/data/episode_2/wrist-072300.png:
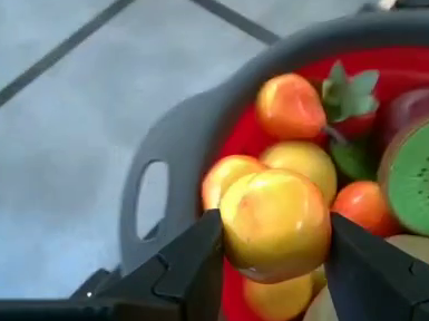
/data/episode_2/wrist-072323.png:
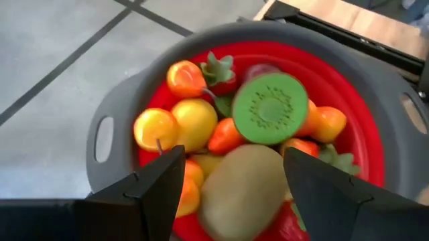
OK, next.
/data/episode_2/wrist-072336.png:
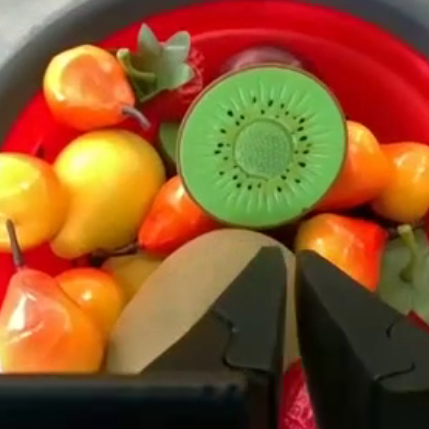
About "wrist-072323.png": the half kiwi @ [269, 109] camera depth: 14.3 cm.
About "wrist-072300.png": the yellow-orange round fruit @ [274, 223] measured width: 2.7 cm.
